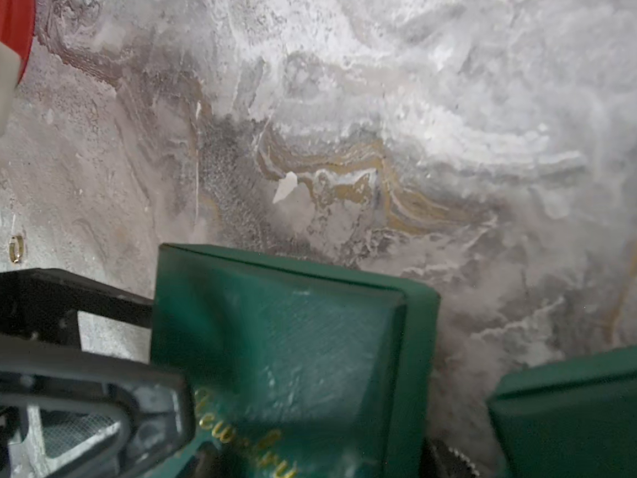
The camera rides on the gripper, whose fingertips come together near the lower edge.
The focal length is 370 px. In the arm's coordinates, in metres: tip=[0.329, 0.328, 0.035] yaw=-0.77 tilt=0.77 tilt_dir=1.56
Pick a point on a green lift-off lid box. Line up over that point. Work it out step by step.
Green lift-off lid box: pixel (308, 429)
Going straight down, the gripper lands at: (327, 462)
Offset right in the picture ≈ 0.006 m (measured parallel to the ground, though from here the point appears left of the landing spot)
Offset up in the picture ≈ 0.014 m
Picture right, in the arm's axes = (cos(yaw), sin(yaw)) = (cos(-0.77), sin(-0.77)) = (0.718, -0.696)
Picture up, in the arm's axes = (-sin(yaw), cos(yaw)) = (0.696, 0.718)
Move = offset right · picture right + offset up · picture up = 0.006 · (0.718, -0.696) + 0.014 · (0.696, 0.718) = (0.014, 0.006) m
Goal = tip + move = (0.329, 0.328) + (0.014, 0.006) = (0.343, 0.334) m
Distance to move = √(0.014² + 0.006²) = 0.015 m
Already lined up (within 0.02 m)? 0.015 < 0.02, so yes
